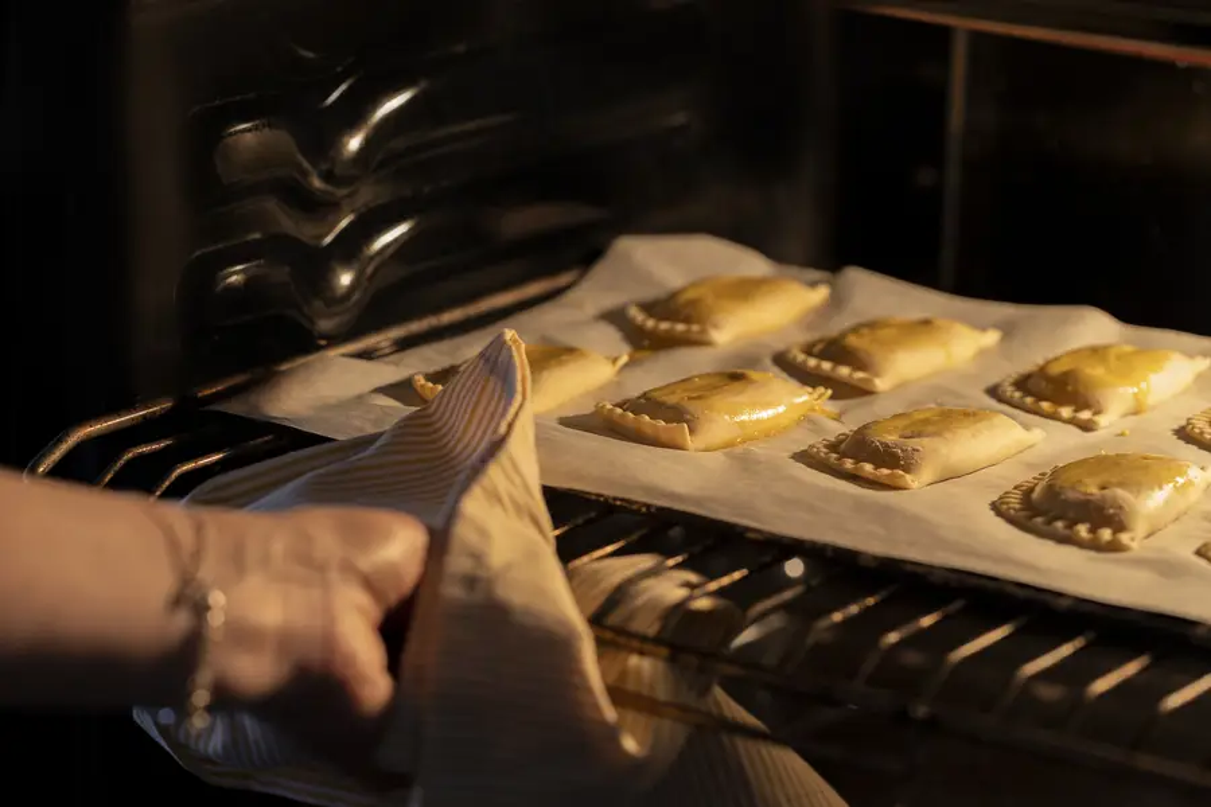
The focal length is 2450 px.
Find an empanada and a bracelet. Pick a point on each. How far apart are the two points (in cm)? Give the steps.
Empanada: pixel (715, 410), depth ≈ 113.1 cm
Bracelet: pixel (206, 643), depth ≈ 82.3 cm
Difference in the image plane ≈ 20.0 cm
Depth difference = 113.1 - 82.3 = 30.8 cm
Straight-line distance = √(difference in the image plane² + depth difference²) = √(20.0² + 30.8²) = 36.7 cm
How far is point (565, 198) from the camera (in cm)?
133.8
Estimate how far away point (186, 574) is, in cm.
82.6
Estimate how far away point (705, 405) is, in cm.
113.5
